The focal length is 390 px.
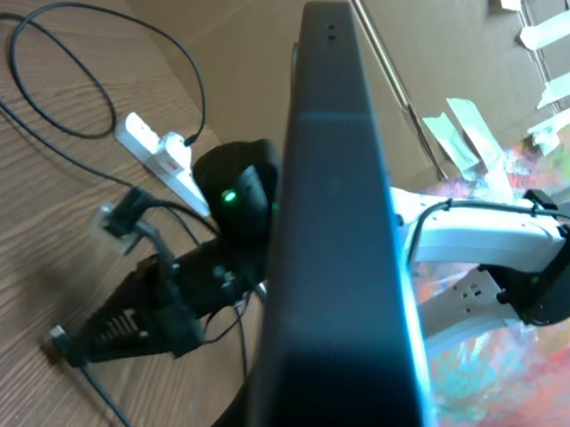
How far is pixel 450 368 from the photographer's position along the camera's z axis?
124.4 centimetres

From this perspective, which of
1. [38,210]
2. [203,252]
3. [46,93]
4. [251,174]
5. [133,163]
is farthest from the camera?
[133,163]

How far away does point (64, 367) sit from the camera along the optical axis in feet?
1.08

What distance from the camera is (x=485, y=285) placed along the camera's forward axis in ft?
1.41

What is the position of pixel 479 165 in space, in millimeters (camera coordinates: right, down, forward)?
(505, -125, 978)

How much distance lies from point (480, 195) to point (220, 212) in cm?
91.8

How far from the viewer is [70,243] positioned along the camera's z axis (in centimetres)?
40.0

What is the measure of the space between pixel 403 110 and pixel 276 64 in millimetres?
327

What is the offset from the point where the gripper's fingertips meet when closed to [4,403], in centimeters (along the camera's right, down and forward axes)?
(-20.0, 10.0, 18.2)

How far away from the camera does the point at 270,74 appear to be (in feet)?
2.97

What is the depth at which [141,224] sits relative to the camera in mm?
320

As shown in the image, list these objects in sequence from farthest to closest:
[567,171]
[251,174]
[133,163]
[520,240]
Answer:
[567,171] → [133,163] → [520,240] → [251,174]

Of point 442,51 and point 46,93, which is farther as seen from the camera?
point 442,51

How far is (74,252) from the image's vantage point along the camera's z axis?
1.304 feet

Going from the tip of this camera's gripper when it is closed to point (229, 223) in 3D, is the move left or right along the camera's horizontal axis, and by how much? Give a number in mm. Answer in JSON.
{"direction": "left", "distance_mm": 46}

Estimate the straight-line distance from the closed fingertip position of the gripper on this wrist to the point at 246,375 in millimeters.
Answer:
509

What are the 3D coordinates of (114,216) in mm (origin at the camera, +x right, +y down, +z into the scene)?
(-135, 2, 312)

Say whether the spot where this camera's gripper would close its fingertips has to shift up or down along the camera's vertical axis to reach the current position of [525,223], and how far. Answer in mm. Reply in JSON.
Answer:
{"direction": "up", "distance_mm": 24}

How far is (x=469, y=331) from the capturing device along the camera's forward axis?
43.4 cm

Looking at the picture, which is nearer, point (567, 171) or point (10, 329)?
point (10, 329)

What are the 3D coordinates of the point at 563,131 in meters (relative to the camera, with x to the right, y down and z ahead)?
(0.701, -0.208, 0.932)

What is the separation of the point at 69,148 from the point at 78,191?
0.06m

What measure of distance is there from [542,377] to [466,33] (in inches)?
44.43

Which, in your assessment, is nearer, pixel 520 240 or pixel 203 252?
pixel 203 252

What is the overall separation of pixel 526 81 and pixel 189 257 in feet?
3.08

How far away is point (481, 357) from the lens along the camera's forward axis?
1225 mm

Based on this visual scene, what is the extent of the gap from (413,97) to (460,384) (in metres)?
0.97
